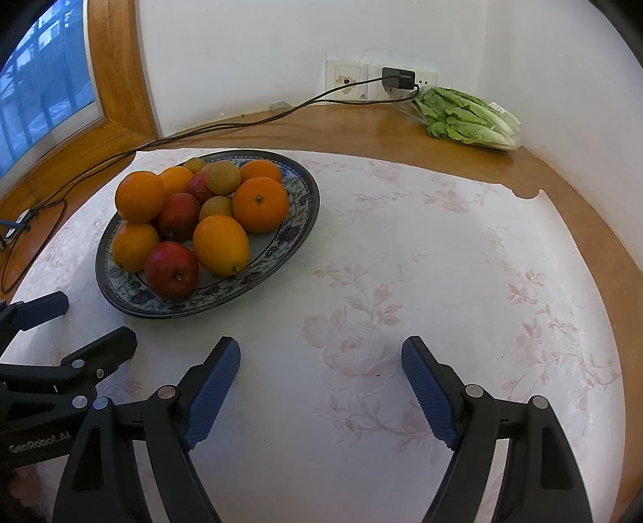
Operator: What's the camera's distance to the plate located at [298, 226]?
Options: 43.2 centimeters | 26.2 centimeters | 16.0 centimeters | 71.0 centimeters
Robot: 16.0 centimeters
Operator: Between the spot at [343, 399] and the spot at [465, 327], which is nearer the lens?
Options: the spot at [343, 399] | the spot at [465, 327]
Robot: the spot at [343, 399]
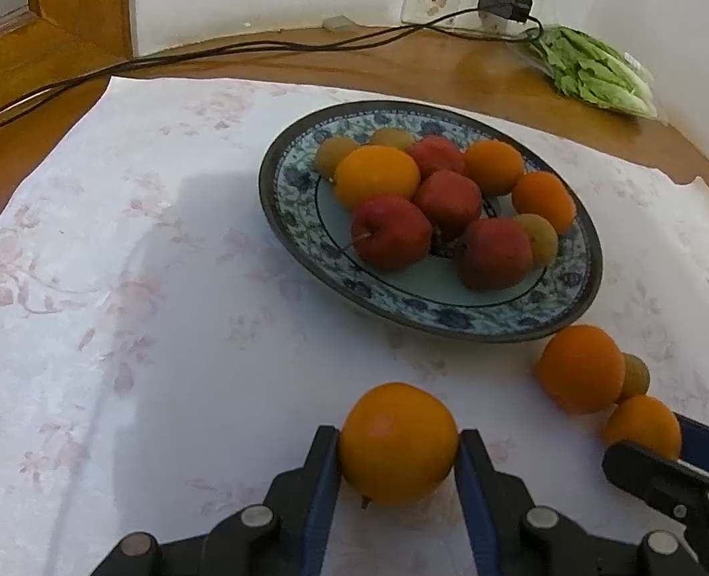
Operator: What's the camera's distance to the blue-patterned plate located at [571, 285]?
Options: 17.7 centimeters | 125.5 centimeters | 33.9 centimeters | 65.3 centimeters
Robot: 17.7 centimeters
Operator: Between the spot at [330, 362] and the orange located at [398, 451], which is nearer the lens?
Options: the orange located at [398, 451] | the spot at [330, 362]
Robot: the orange located at [398, 451]
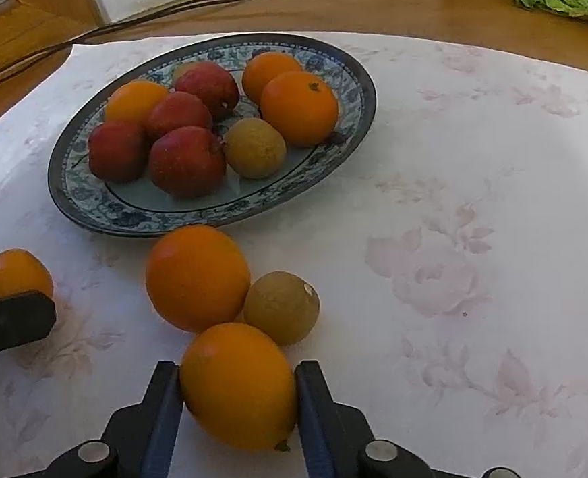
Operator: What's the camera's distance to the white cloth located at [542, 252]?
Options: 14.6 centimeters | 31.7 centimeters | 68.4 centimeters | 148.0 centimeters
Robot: 14.6 centimeters
